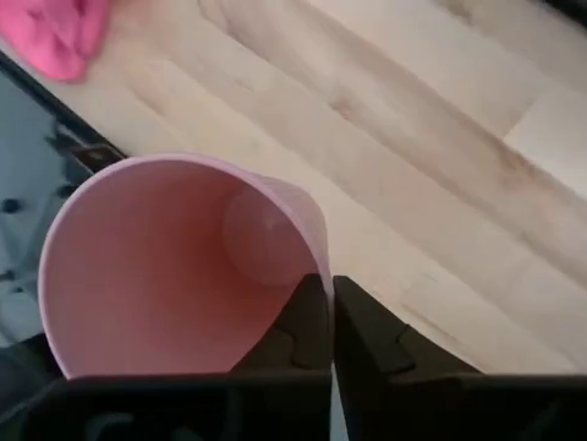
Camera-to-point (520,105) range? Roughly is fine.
around 10 inches
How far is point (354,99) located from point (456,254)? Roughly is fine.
around 5 inches
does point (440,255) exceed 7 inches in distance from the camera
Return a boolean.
true
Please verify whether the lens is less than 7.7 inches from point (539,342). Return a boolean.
false
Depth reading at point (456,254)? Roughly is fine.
around 11 inches
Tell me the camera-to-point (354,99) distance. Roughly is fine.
around 11 inches
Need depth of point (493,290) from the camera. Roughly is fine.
around 11 inches
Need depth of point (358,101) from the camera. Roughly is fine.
around 11 inches
